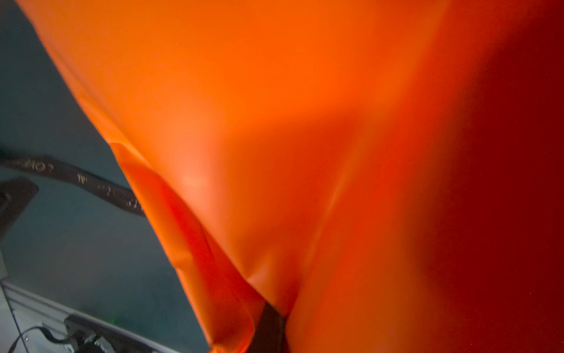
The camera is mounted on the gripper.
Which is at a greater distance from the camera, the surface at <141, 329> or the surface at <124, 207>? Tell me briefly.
the surface at <141, 329>

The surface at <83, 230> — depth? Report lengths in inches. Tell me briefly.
12.1 in from the camera.

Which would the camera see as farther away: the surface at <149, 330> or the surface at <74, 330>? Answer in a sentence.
The surface at <74, 330>, it's more distant.

